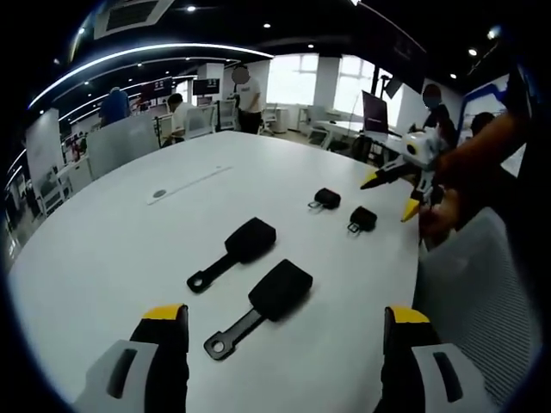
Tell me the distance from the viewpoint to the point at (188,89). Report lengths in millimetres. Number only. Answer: 4207
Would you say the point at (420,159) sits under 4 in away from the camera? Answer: nope
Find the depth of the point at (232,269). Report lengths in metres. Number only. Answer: 0.248
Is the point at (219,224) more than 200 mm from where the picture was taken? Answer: yep
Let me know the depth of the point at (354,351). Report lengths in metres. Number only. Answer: 0.162
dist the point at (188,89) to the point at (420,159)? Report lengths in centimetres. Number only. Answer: 667.4
